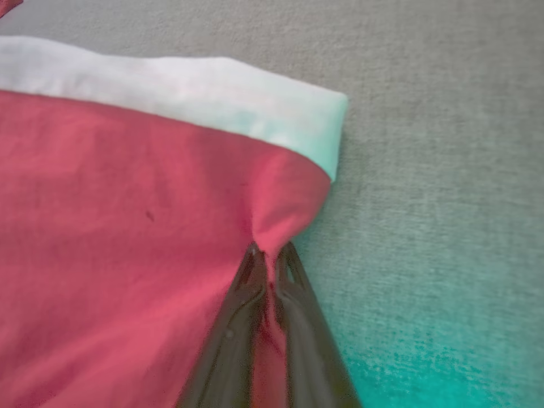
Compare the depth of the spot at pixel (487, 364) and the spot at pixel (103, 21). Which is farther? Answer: spot at pixel (103, 21)
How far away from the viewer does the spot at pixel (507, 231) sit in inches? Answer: 3.4
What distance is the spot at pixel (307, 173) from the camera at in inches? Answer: 3.7
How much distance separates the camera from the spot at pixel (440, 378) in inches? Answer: 3.1
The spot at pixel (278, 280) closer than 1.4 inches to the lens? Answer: No
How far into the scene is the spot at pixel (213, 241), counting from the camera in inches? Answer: 3.8
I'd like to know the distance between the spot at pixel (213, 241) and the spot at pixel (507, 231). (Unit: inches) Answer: 3.7
